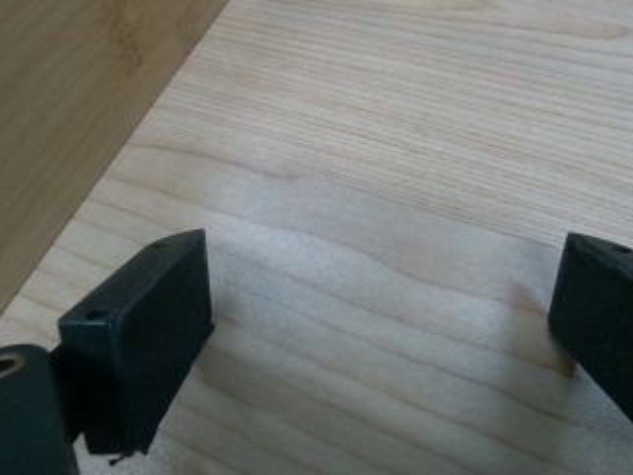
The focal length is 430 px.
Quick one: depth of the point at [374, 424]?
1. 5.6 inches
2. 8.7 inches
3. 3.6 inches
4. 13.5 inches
3.
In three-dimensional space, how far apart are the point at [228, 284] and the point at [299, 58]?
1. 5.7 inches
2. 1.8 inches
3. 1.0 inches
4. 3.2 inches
4.
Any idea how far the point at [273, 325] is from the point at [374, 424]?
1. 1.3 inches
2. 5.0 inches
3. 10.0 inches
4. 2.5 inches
1.
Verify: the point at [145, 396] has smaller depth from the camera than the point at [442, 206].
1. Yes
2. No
1.
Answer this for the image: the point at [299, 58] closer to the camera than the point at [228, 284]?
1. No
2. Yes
1.
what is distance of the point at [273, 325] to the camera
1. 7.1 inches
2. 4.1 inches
2.
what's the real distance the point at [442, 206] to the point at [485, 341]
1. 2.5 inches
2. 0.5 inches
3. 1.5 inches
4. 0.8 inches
3.
